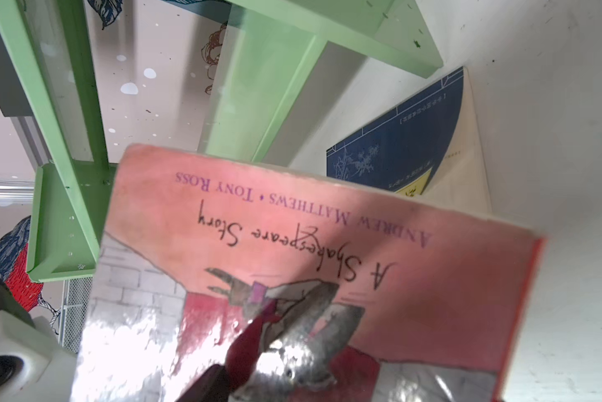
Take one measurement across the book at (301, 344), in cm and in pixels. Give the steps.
True span ≈ 12.3 cm
Edge pixels: (89, 304), (501, 382)
Span in the image = √((501 - 89)² + (382 - 304)²) = 419 px
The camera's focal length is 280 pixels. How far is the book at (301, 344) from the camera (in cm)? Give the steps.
Depth = focal length · true span / span in the image = 280 · 12.3 / 419 = 8.2 cm
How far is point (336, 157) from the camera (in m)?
0.349
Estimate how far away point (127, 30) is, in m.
0.517
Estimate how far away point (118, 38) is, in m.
0.524
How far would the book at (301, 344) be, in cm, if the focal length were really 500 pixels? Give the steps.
Depth = focal length · true span / span in the image = 500 · 12.3 / 419 = 14.7 cm
